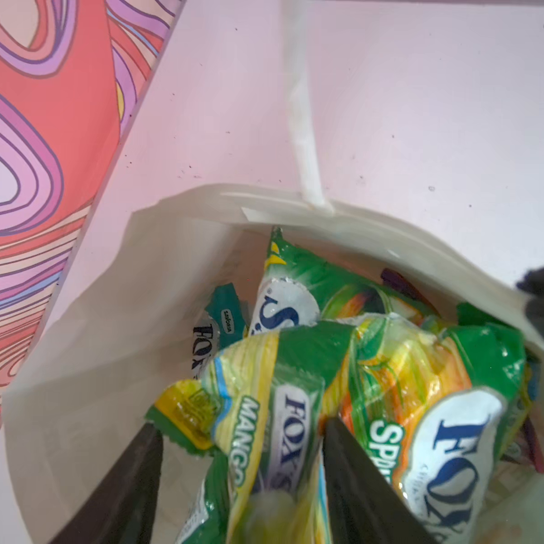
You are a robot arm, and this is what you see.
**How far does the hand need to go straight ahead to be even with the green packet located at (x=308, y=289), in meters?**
Around 0.070 m to go.

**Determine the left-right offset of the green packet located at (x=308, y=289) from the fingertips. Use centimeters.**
Probably 3.7 cm to the right.

